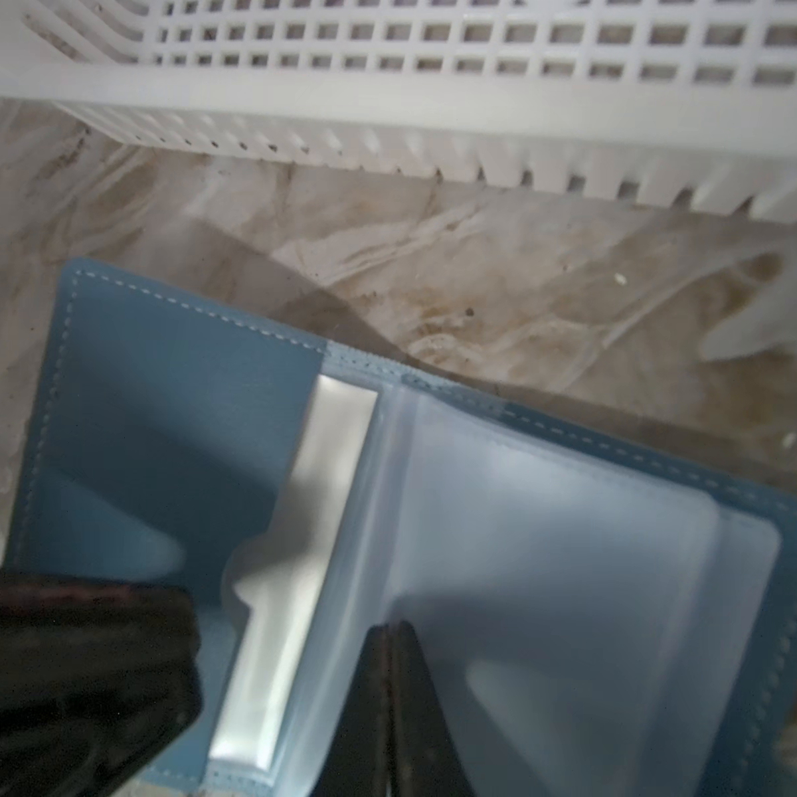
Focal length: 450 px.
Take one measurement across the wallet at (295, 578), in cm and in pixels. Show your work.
True size ≈ 16.1 cm
Edge pixels: (18, 486), (775, 739)
Size in pixels = √((775 − 18)² + (739 − 486)²) = 798 px
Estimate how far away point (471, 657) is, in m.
0.09
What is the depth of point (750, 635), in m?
0.08
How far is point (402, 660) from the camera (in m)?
0.08
